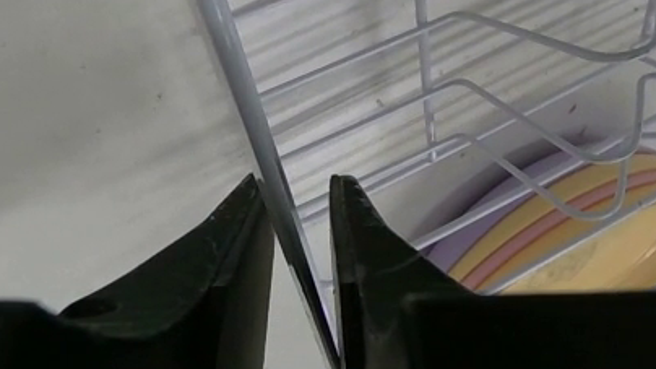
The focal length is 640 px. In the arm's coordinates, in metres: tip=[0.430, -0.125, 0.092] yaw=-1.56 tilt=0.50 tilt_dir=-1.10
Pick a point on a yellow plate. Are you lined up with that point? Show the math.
Yellow plate: at (591, 176)
Going straight down, the gripper lands at: (205, 43)
Gap right in the image ≈ 0.181 m
Gap up in the image ≈ -0.118 m
Image right, in the arm's axes = (cos(yaw), sin(yaw)) = (cos(-1.56), sin(-1.56)) = (0.011, -1.000)
Image up, in the arm's axes = (-sin(yaw), cos(yaw)) = (1.000, 0.011)
Move = gap right × image right + gap up × image up = 0.181 × (0.011, -1.000) + (-0.118) × (1.000, 0.011) = (-0.116, -0.182) m
Target = tip + move = (0.430, -0.125) + (-0.116, -0.182) = (0.314, -0.307) m
Distance to move = √((-0.116)² + (-0.182)²) = 0.216 m
Lined up (within 0.02 m)? 0.216 ≥ 0.02, so no
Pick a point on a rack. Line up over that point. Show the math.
Rack: at (296, 127)
Going straight down, the gripper lands at: (205, 43)
Gap right in the image ≈ 0.032 m
Gap up in the image ≈ -0.050 m
Image right, in the arm's axes = (cos(yaw), sin(yaw)) = (cos(-1.56), sin(-1.56)) = (0.011, -1.000)
Image up, in the arm's axes = (-sin(yaw), cos(yaw)) = (1.000, 0.011)
Move = gap right × image right + gap up × image up = 0.032 × (0.011, -1.000) + (-0.050) × (1.000, 0.011) = (-0.050, -0.033) m
Target = tip + move = (0.430, -0.125) + (-0.050, -0.033) = (0.380, -0.158) m
Distance to move = √((-0.050)² + (-0.033)²) = 0.060 m
Lined up before the move (within 0.02 m)? 0.060 ≥ 0.02, so no
